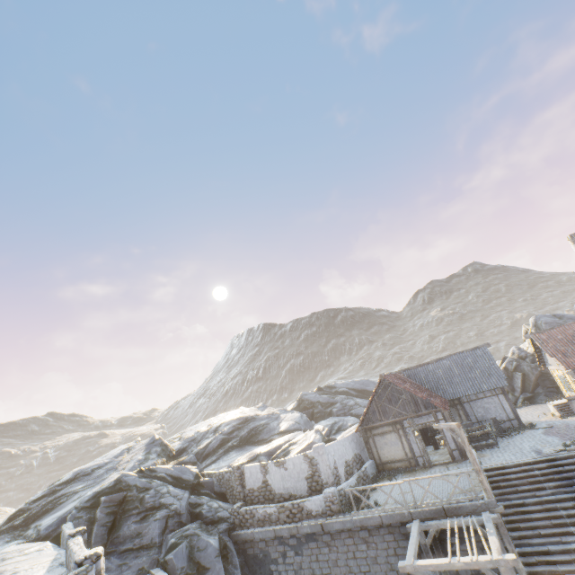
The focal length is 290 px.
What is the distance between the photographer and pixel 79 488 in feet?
70.8

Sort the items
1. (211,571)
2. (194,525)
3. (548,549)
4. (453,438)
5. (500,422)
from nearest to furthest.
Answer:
(548,549) < (211,571) < (194,525) < (453,438) < (500,422)

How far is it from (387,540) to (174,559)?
34.4 feet

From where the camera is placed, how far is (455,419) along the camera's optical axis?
73.5 ft

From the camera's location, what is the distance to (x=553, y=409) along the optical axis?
21312 mm

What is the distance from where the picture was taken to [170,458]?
1046 inches

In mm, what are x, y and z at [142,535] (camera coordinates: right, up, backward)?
(-7988, -13676, -15828)

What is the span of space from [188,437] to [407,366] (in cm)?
6099

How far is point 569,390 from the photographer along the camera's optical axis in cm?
2155

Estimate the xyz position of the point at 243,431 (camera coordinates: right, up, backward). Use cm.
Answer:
(-451, -1494, -2978)

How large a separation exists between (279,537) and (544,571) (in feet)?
38.1

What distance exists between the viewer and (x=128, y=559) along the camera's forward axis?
50.1ft

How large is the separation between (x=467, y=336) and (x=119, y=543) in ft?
284

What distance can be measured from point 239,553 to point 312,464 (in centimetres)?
629

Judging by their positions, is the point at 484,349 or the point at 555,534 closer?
the point at 555,534

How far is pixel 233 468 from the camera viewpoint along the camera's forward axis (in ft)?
62.2

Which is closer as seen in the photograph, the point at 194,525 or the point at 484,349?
the point at 194,525

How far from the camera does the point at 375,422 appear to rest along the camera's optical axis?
1986 centimetres

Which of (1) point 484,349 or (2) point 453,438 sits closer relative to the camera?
(2) point 453,438

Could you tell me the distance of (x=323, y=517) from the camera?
590 inches

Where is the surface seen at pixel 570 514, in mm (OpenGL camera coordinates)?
(12001, -9604, -12172)

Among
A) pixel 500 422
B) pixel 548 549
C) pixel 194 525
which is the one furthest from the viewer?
pixel 500 422

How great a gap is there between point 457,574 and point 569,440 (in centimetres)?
995
